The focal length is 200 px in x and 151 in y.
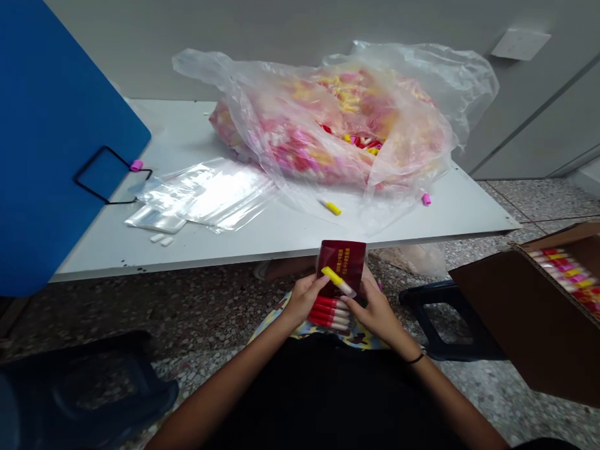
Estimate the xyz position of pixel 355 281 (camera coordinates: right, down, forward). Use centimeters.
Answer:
(9.9, 13.0, 34.2)

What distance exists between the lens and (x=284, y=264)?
75.2 cm

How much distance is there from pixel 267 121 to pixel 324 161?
0.175 meters

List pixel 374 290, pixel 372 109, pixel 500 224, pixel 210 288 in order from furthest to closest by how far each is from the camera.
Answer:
pixel 210 288 → pixel 372 109 → pixel 500 224 → pixel 374 290

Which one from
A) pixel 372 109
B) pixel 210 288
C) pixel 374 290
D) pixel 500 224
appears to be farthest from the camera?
pixel 210 288

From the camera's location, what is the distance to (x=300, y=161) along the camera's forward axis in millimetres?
502

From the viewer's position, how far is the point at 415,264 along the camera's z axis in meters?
1.004

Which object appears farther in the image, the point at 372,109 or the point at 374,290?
the point at 372,109

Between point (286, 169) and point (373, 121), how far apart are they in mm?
305

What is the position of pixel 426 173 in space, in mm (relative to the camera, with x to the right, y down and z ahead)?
(310, -168, 458)

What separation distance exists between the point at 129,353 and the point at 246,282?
1.561 feet

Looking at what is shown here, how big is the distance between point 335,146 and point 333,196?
152 mm

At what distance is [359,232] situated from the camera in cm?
44.2

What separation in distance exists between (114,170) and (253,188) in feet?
1.018

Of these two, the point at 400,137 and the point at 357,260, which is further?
the point at 400,137

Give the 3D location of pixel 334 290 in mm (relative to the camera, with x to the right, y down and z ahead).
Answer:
(64, 160, 364)

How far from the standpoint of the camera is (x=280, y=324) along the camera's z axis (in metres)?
0.311

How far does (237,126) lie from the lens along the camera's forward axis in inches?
18.93

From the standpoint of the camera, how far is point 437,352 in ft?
2.415

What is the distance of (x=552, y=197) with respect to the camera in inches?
62.28

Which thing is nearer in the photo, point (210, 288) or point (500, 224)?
point (500, 224)

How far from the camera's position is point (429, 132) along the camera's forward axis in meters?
0.467

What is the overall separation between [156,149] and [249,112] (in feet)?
1.150
